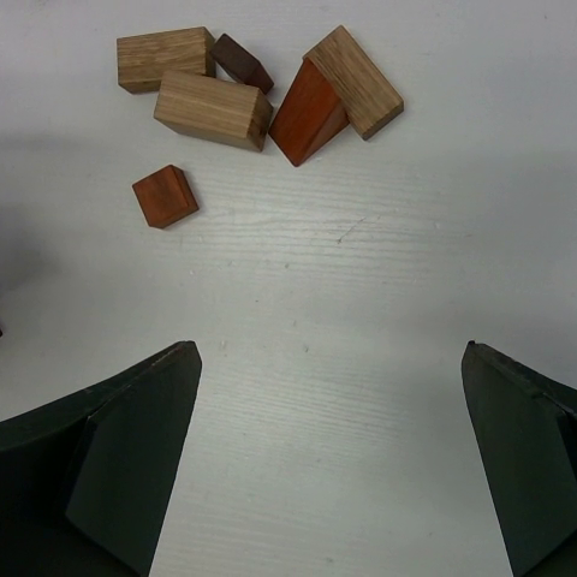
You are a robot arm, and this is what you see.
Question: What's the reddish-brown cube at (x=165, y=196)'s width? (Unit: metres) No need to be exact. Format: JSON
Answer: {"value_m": 0.03}

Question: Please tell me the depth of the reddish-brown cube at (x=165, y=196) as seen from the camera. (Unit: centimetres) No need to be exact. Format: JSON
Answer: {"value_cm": 29}

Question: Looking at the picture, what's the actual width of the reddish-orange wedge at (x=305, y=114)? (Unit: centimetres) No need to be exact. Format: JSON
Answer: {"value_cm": 3}

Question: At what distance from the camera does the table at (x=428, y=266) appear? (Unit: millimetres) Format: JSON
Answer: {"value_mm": 275}

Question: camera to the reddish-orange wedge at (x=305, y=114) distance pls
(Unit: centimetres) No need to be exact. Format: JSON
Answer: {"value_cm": 26}

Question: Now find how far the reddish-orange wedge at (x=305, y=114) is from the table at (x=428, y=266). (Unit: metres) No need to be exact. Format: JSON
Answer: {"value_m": 0.11}

